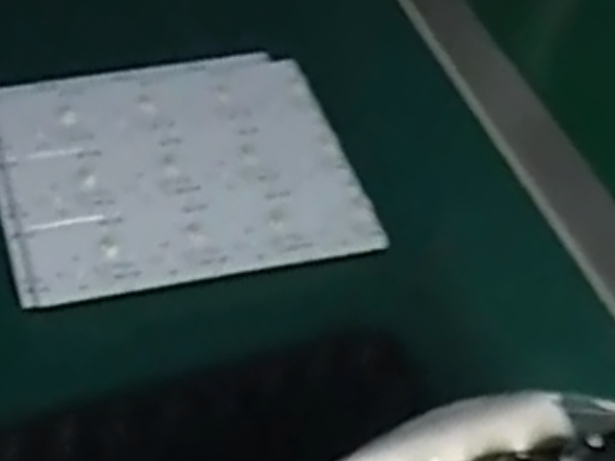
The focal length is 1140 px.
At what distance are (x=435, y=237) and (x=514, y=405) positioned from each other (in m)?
0.196

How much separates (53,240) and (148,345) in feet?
0.223

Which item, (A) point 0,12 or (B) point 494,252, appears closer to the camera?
(B) point 494,252

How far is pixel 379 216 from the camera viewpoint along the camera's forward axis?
58.7 cm

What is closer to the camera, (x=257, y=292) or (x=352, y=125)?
(x=257, y=292)

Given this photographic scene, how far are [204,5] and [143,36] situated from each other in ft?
0.169

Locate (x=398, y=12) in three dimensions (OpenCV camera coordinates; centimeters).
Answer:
(5.4, -13.1, 69.6)

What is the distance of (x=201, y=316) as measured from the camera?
1.773 ft

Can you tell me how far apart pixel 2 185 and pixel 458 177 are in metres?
0.235

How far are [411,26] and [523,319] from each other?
0.209 m

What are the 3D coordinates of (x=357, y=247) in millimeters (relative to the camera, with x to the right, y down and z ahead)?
(24, 8, 573)

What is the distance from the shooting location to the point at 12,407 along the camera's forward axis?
0.494 m

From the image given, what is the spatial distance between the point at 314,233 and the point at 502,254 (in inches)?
3.68

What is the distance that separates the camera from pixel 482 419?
0.389 metres

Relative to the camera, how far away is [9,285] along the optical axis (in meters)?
0.528

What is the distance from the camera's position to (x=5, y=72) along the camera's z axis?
2.082 ft

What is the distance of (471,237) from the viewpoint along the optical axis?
0.586m

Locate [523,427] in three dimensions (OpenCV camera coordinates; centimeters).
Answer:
(7.0, 6.4, 38.9)

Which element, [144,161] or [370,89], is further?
[370,89]

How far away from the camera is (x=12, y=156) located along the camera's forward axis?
0.564 metres

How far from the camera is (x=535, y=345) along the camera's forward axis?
54.7 centimetres
